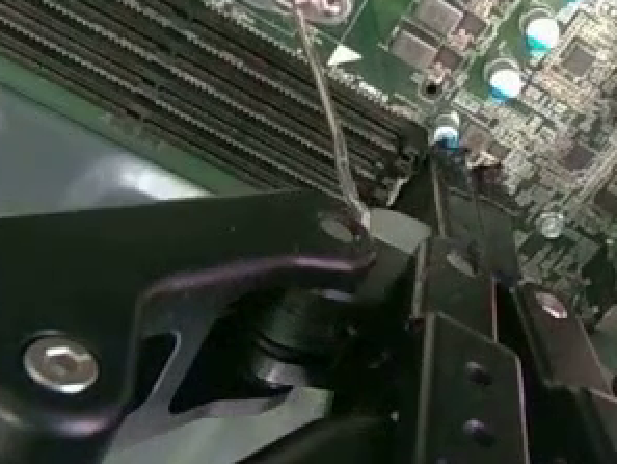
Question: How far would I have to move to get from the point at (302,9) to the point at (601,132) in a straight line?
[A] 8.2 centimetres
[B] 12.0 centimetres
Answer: [A] 8.2 centimetres

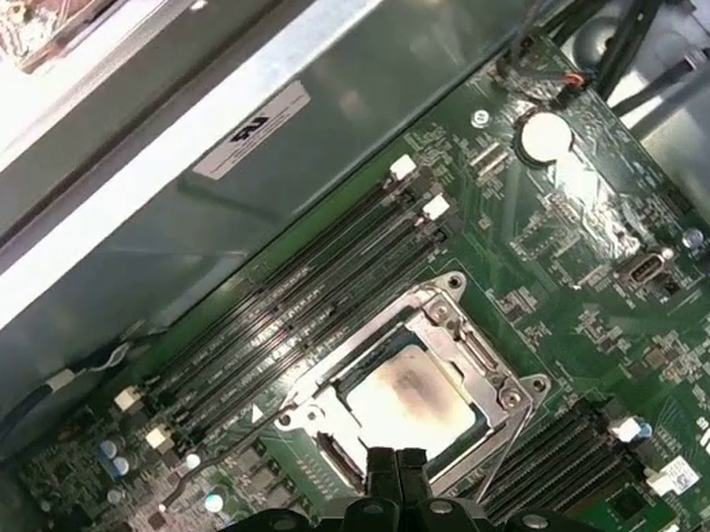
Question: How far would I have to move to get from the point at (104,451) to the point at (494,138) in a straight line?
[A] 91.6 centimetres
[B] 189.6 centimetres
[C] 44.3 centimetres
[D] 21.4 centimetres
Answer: [D] 21.4 centimetres

